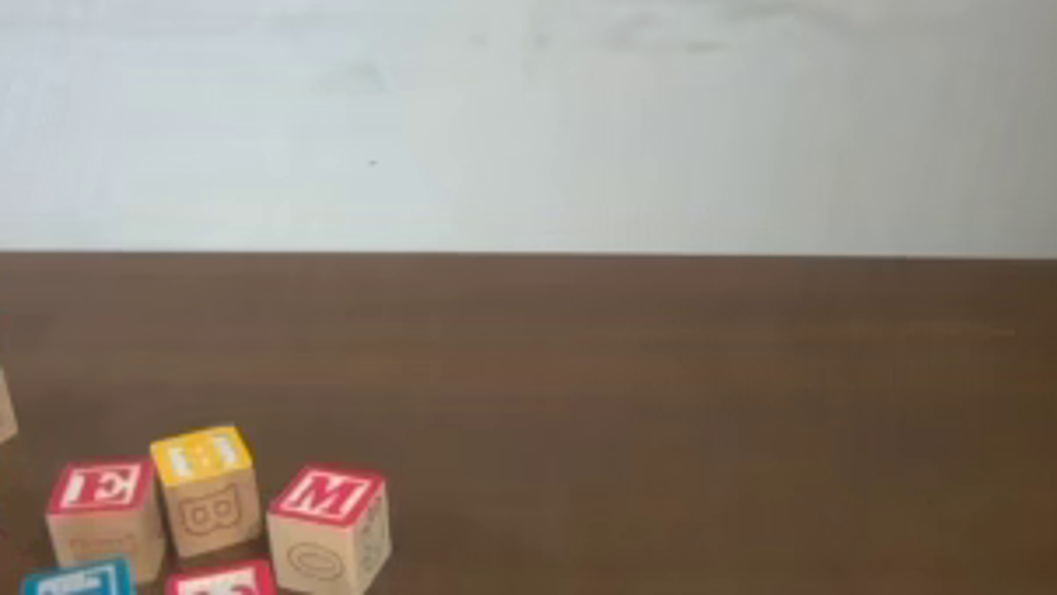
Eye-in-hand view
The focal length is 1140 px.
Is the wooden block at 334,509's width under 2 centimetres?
no

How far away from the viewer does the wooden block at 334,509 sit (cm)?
36.9

